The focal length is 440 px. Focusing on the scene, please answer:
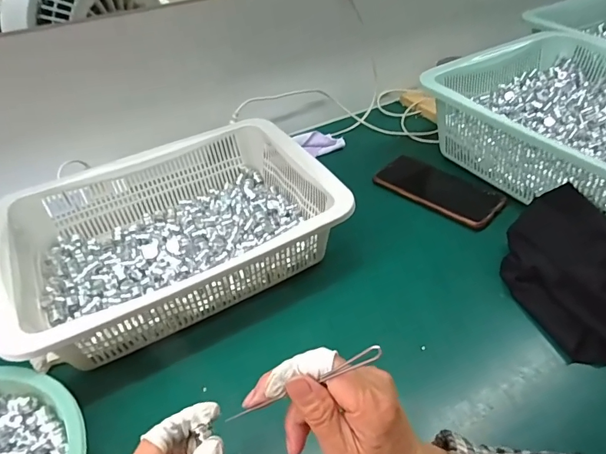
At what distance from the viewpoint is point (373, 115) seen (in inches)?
29.63

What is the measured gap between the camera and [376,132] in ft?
2.370

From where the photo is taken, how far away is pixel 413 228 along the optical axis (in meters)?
0.534

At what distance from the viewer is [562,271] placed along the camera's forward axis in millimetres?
419

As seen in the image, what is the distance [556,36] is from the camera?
0.708 metres

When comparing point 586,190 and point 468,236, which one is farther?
point 468,236

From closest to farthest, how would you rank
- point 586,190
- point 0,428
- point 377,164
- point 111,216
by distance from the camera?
point 0,428 < point 586,190 < point 111,216 < point 377,164

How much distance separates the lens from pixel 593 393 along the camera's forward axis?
0.380 m

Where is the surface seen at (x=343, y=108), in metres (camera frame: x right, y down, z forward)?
(0.069, -0.200, 0.742)

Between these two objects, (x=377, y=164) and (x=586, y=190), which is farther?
(x=377, y=164)

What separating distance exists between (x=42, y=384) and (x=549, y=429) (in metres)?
0.406

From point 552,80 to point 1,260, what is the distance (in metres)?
0.790

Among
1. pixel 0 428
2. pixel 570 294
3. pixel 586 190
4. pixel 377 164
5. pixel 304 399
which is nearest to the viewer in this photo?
pixel 304 399

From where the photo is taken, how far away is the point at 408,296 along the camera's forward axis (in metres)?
0.467

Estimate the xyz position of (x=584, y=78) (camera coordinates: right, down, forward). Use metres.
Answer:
(0.450, -0.238, 0.683)

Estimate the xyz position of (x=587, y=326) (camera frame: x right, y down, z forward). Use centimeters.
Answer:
(26.8, 9.3, 40.2)

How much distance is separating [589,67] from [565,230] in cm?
42.0

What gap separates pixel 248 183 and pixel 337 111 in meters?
0.242

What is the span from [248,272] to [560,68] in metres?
0.618

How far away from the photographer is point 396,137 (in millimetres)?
708

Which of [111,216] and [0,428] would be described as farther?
[111,216]

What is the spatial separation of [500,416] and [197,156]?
466 millimetres

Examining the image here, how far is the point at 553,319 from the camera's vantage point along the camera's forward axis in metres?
0.415
